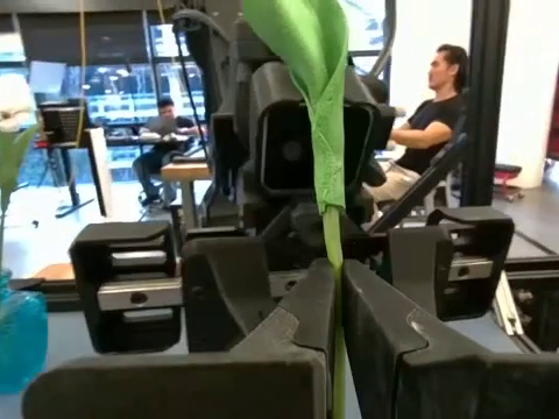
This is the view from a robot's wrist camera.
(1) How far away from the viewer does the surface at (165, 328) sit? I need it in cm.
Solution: Roughly 15.9 cm
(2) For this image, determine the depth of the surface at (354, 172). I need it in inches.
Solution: Roughly 6.4 in
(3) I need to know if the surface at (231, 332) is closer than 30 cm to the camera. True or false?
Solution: True
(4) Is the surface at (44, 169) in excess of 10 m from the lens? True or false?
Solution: False
